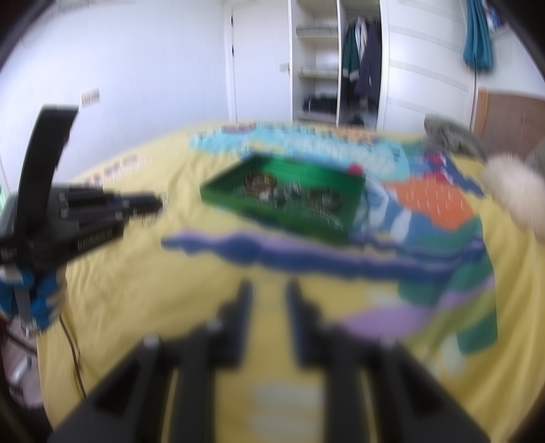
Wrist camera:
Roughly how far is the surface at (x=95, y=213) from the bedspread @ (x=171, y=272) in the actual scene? Approximately 6.9 inches.
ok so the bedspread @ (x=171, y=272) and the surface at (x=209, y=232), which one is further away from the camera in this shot The surface at (x=209, y=232).
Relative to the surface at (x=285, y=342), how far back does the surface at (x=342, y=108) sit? Approximately 47.8 inches.
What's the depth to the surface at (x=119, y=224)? Approximately 5.2 inches.
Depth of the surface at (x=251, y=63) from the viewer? Approximately 74.6 inches.
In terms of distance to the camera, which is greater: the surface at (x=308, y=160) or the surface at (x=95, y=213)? The surface at (x=308, y=160).
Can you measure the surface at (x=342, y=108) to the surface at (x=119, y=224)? Approximately 68.9 inches.
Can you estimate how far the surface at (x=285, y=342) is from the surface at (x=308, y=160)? Approximately 19.4 inches.
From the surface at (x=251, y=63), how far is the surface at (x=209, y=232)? Approximately 98.7 inches.
